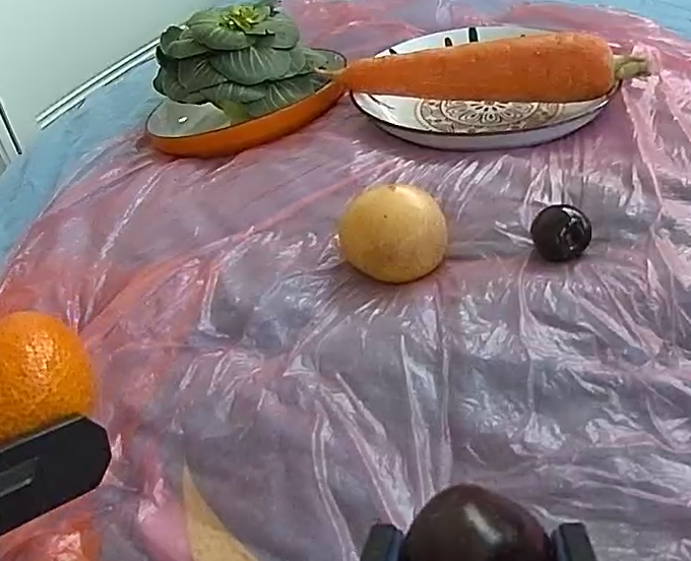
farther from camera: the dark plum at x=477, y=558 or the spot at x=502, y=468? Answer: the spot at x=502, y=468
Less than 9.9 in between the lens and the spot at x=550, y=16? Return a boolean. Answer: false
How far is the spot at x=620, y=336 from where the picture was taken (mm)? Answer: 232 mm
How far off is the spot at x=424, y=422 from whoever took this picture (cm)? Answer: 22.9 cm
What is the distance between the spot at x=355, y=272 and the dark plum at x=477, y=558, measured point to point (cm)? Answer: 22.6 cm
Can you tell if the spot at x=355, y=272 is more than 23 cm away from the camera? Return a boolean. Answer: true
